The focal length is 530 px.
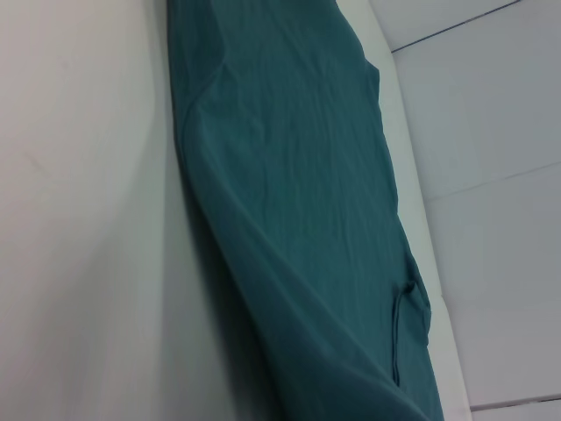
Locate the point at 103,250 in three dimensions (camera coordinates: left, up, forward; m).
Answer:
(0.062, -0.013, 0.194)

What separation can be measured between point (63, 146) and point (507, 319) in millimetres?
826

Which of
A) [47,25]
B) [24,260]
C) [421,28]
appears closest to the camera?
[24,260]

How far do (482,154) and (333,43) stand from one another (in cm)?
50.2

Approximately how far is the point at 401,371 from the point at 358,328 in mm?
107

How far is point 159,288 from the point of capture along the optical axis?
8.57 inches

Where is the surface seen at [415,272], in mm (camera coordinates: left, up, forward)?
(-175, -72, 663)

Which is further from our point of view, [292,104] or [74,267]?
[292,104]

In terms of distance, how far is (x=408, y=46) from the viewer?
116.7cm

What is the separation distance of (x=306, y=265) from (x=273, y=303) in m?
0.10

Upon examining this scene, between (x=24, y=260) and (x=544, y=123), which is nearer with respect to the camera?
(x=24, y=260)

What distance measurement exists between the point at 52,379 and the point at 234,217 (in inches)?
4.66

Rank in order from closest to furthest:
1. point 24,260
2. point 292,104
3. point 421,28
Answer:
point 24,260 < point 292,104 < point 421,28

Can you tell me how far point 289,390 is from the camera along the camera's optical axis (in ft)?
0.88

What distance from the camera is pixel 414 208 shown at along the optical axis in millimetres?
888

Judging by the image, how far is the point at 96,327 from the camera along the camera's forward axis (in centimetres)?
18.2

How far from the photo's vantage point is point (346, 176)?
1.740ft

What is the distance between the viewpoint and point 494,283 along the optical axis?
35.05 inches

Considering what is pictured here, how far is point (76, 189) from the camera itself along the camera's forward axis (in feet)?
0.63

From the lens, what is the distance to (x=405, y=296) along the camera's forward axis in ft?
1.93

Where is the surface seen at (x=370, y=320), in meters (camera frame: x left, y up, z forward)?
(-0.083, -0.092, 0.463)

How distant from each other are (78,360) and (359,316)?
303 mm

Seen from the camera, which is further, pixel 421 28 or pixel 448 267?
pixel 421 28
